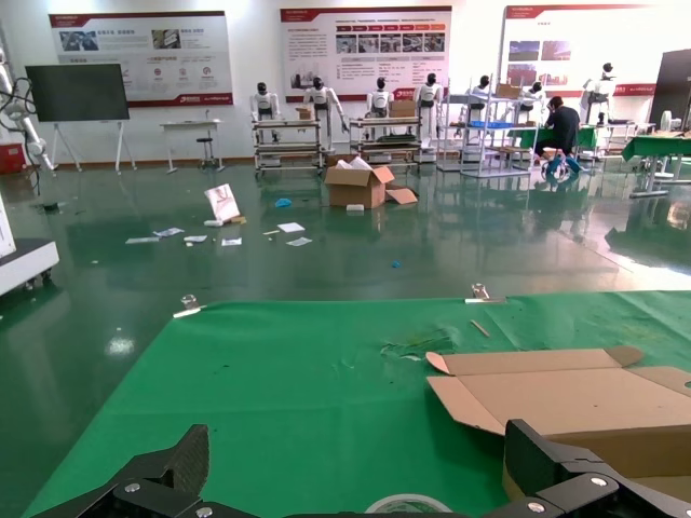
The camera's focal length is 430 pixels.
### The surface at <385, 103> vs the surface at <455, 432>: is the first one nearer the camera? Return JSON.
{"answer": false}

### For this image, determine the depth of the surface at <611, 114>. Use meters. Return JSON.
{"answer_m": 5.70}

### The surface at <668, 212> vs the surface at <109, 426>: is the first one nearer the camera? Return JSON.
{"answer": false}

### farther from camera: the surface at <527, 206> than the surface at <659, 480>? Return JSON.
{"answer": true}

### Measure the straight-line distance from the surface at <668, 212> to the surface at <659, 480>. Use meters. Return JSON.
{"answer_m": 4.62}

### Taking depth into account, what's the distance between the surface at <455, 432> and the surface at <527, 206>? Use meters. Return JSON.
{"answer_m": 4.19}

